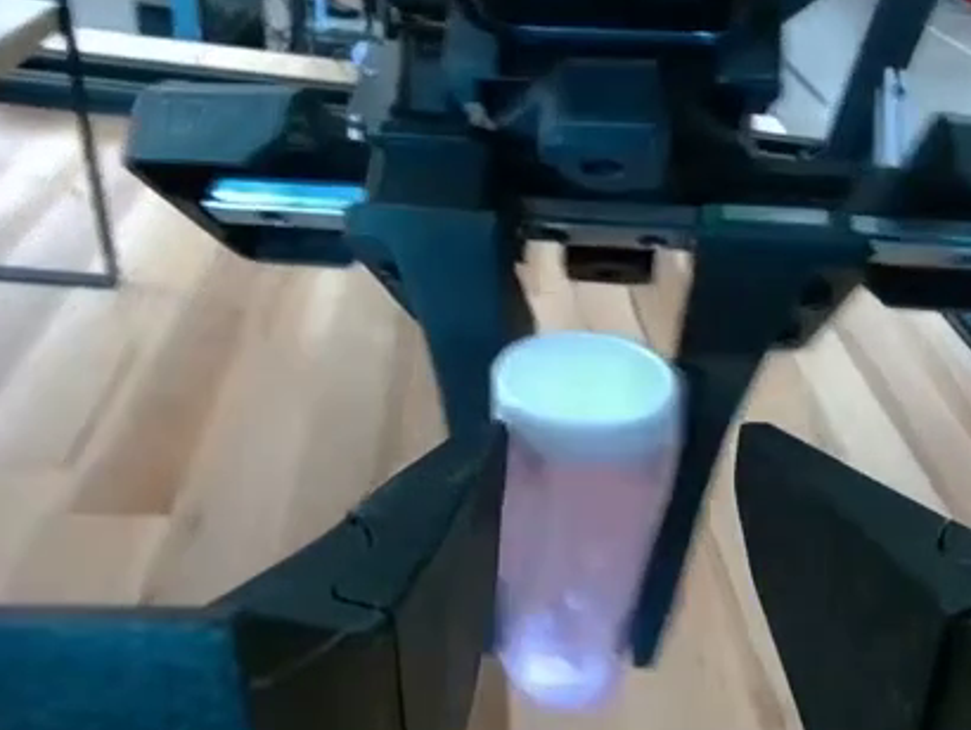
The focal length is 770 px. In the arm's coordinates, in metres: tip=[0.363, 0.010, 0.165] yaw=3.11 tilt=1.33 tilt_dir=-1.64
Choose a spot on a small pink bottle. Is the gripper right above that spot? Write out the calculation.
Small pink bottle: pixel (571, 534)
Where the gripper would land: (629, 479)
Gap right in the image ≈ -0.007 m
Gap up in the image ≈ 0.001 m
Image right, in the arm's axes = (cos(yaw), sin(yaw)) = (cos(3.11), sin(3.11)) = (-1.000, 0.032)
Image up, in the arm's axes = (-sin(yaw), cos(yaw)) = (-0.032, -1.000)
Move = gap right × image right + gap up × image up = -0.007 × (-1.000, 0.032) + 0.001 × (-0.032, -1.000) = (0.007, -0.001) m
New position = tip + move = (0.363, 0.010) + (0.007, -0.001) = (0.370, 0.009) m
Length of the move = √(0.007² + (-0.001)²) = 0.007 m
Lined up (within 0.02 m)? 0.007 < 0.02, so yes
